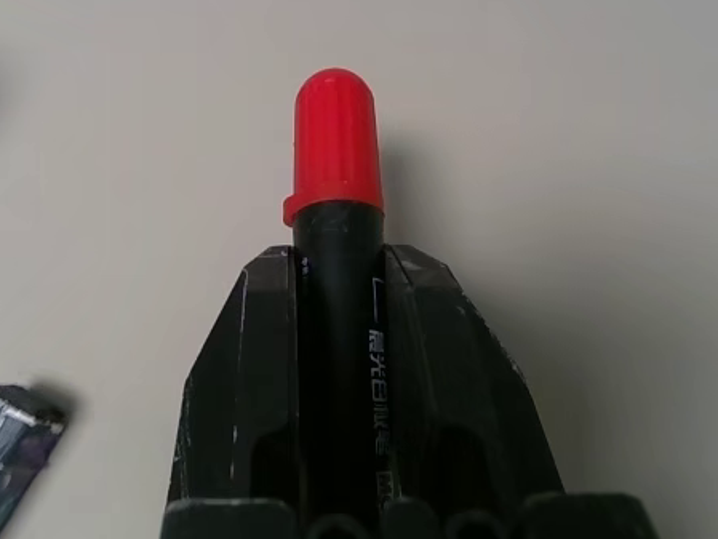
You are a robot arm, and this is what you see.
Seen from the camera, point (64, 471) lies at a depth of 146 mm.
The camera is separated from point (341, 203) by 116 mm.
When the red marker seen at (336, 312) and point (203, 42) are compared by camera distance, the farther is point (203, 42).
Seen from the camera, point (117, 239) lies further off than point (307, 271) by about 52 mm.
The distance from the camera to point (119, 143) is 175 mm.
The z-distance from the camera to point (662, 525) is 147 mm.
